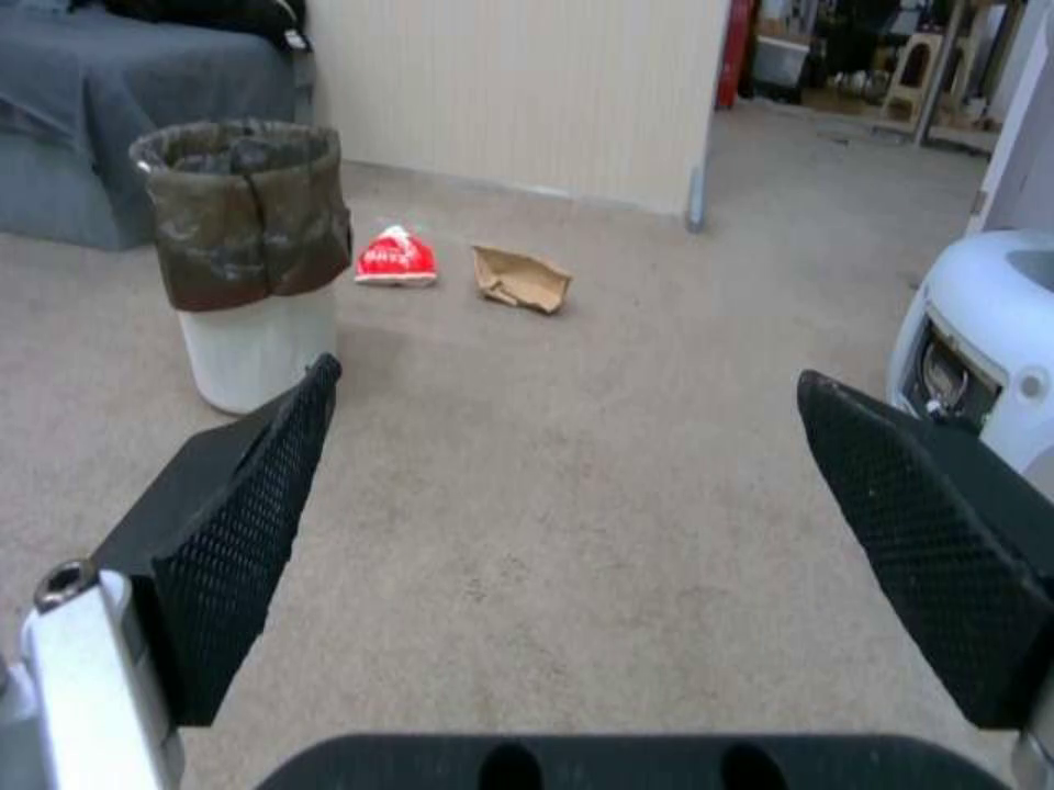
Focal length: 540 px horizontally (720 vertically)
Input: From the camera's point of view, is the brown cardboard scrap at pixel (x=523, y=279) or the trash bin at pixel (x=251, y=257) farther away? Return JSON.
Output: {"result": "brown cardboard scrap"}
Input: what depth is the red wrapper at pixel (x=394, y=257) at
Measure in mm. Return JSON.
Output: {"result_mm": 1067}
Input: How far is the trash bin at pixel (x=251, y=257) to the red wrapper at pixel (x=394, y=257), in mm? Return JSON.
Output: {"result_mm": 451}
